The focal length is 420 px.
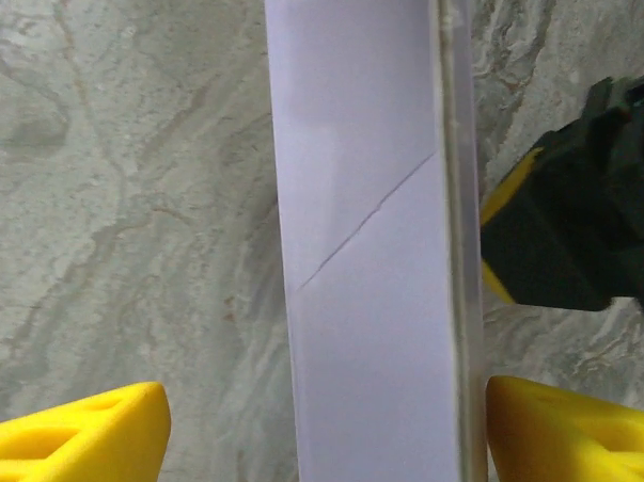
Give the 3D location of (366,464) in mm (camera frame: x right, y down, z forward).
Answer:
(9, 46, 85)

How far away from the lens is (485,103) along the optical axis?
0.255 meters

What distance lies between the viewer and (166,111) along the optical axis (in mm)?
179

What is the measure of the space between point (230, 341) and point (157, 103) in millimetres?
110

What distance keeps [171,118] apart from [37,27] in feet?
0.186

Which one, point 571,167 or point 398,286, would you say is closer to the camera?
point 398,286

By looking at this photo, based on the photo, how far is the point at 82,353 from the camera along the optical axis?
168 millimetres

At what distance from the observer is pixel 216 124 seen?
18.8cm

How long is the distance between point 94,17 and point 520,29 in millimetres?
245

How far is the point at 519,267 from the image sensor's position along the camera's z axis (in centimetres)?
16.9

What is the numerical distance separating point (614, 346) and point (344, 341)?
330mm

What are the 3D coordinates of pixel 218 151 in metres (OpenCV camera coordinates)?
(-0.047, -0.040, 0.189)

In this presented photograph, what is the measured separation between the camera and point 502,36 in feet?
0.850

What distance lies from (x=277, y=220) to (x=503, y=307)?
0.163 metres

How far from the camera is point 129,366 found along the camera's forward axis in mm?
176

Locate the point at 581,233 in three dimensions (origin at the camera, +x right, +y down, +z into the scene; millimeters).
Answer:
(96, -3, 153)

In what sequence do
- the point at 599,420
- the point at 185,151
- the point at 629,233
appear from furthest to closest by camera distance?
the point at 185,151 > the point at 629,233 > the point at 599,420

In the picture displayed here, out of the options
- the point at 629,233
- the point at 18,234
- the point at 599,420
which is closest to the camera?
the point at 599,420

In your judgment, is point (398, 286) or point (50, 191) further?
point (50, 191)

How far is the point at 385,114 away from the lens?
7.6 centimetres

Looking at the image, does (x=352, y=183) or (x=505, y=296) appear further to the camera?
(x=505, y=296)

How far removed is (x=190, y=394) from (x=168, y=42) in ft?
0.509

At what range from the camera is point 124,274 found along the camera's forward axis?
0.174 meters
